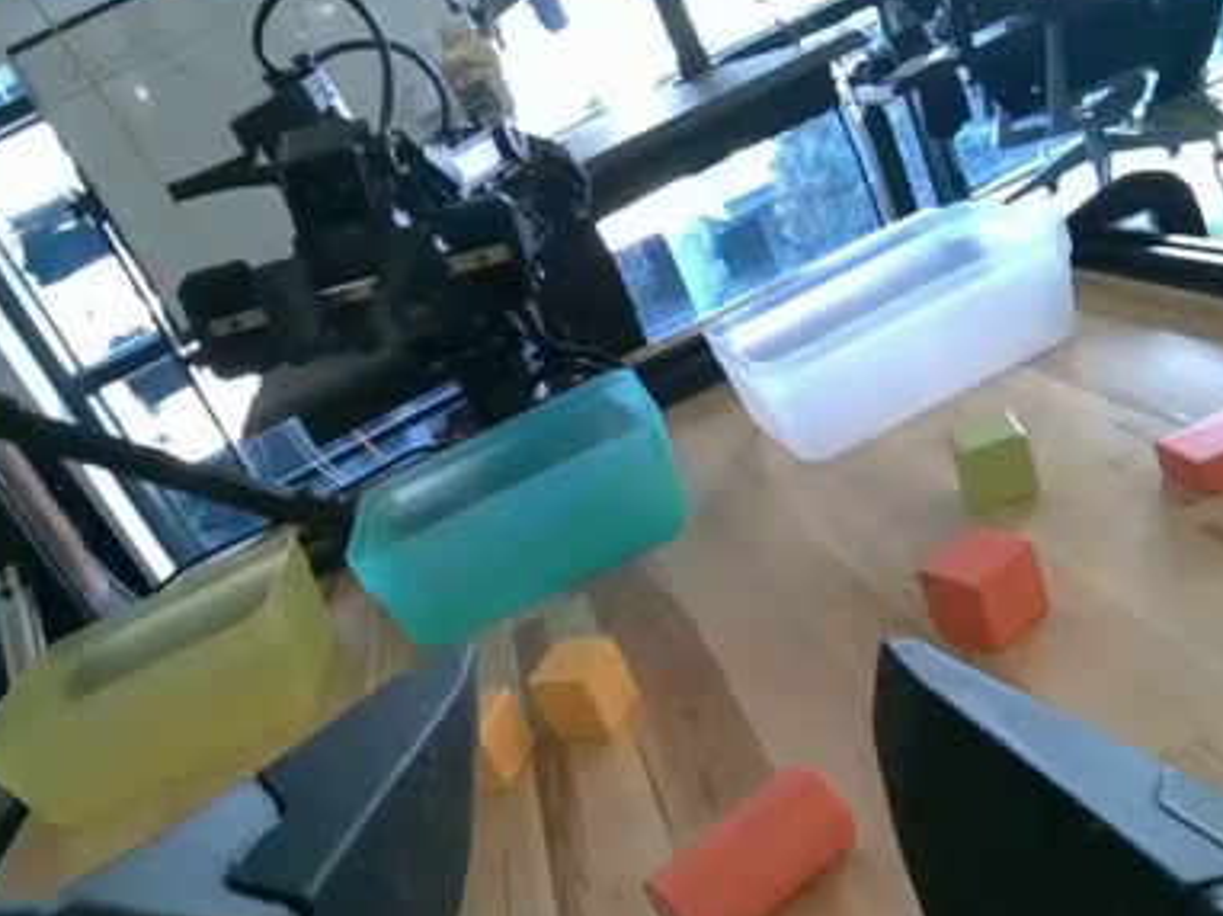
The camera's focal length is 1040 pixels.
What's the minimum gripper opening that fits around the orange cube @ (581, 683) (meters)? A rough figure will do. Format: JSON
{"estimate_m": 0.04}
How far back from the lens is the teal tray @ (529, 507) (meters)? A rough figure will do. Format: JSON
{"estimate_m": 0.55}
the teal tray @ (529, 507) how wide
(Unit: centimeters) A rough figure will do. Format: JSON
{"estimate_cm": 18}
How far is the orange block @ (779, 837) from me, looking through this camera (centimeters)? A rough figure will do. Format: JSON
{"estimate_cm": 31}
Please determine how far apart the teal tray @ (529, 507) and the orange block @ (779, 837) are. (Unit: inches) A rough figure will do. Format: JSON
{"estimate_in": 11}
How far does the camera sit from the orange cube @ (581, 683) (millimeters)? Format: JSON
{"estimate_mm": 426}
